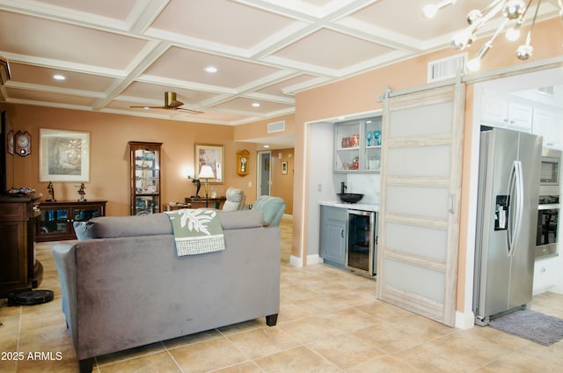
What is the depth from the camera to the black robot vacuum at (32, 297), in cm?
361.5
